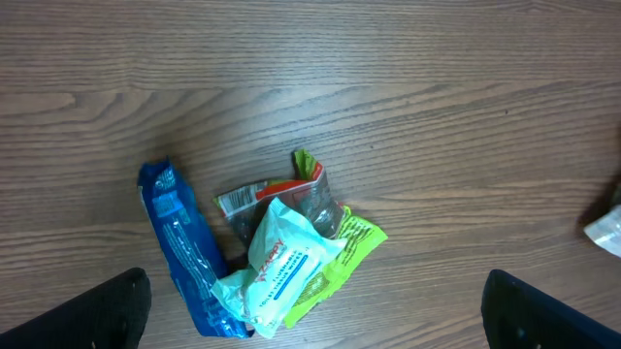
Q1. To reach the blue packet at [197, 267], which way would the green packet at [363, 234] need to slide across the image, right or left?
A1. Left

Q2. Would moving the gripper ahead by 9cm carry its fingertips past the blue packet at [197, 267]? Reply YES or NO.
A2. NO

